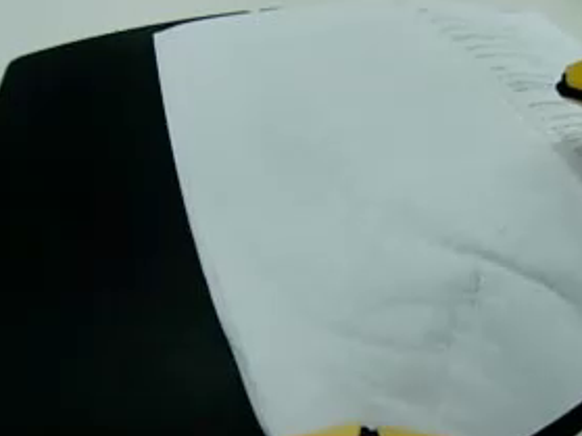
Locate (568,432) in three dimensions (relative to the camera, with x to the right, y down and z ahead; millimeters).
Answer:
(93, 76, 117)

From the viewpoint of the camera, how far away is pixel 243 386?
0.13 meters

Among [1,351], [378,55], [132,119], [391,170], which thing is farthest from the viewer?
[378,55]

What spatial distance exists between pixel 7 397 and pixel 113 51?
0.720 feet

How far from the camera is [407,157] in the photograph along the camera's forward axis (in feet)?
0.65

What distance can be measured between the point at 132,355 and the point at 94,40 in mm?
233

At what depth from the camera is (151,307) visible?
0.15 metres

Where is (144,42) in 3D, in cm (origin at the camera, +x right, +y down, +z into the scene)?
(-10.1, -11.5, 26.6)

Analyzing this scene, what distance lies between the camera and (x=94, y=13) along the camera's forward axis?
30.3 cm

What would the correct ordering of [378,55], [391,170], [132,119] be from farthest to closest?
[378,55] → [132,119] → [391,170]

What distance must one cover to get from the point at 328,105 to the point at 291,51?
2.45 inches

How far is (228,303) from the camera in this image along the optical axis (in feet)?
0.48

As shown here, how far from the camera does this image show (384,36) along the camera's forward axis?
27.8 centimetres

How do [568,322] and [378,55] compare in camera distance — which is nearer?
[568,322]

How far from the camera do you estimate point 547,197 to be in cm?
18.2

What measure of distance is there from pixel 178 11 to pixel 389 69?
171 mm

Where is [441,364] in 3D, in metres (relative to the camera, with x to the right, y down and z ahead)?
(0.048, 0.048, 0.132)

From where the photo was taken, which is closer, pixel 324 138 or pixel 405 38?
pixel 324 138

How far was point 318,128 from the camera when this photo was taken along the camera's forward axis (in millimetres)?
209

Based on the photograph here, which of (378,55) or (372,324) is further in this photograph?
(378,55)

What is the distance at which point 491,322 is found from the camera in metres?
0.14

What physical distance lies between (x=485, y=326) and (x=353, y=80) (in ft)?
0.51

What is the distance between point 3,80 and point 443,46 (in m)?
0.30
